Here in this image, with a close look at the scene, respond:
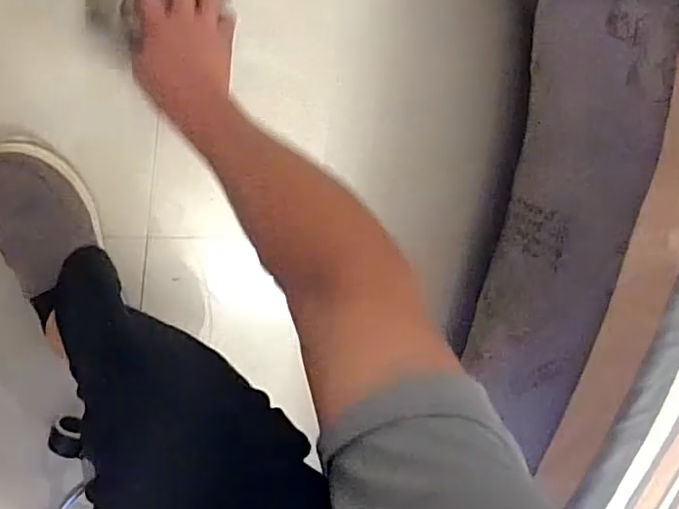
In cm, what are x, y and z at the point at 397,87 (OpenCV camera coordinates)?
(7.8, -20.0, 71.7)

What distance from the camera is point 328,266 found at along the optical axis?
1.219 feet

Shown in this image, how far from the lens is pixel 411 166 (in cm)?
75.5

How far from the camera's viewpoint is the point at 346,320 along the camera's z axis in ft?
1.130

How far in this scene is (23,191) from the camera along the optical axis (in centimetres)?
54.8

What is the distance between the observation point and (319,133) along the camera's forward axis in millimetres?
716

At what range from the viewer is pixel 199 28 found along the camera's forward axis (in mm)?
525

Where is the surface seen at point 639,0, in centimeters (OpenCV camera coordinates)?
(36.9, -26.9, 58.8)

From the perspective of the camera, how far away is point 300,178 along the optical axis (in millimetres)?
411

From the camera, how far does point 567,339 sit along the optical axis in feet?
2.439

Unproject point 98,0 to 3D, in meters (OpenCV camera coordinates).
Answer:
(-0.226, -0.251, 0.517)

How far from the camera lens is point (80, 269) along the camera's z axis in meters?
0.489
